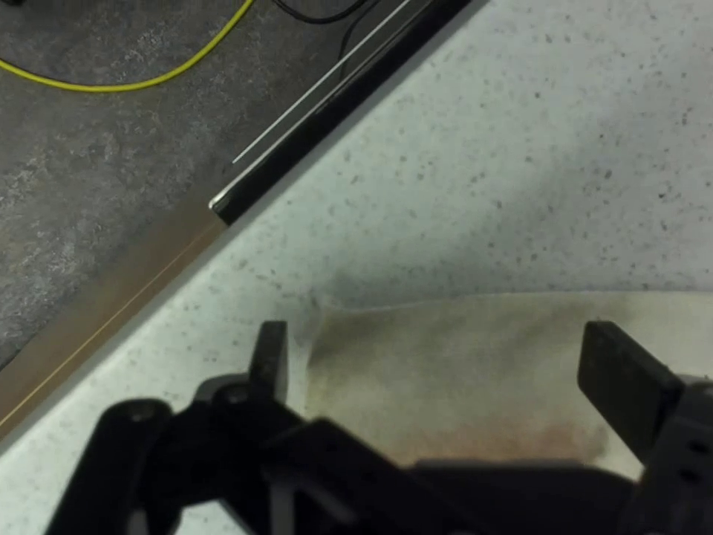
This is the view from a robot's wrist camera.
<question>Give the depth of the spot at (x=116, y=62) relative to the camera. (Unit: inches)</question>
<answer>36.1</answer>
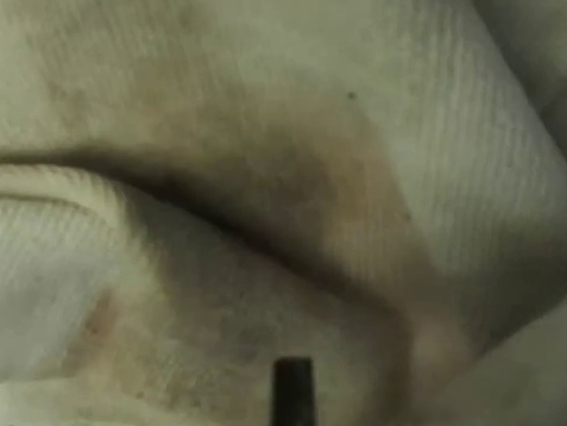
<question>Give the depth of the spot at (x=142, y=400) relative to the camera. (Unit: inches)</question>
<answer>9.0</answer>
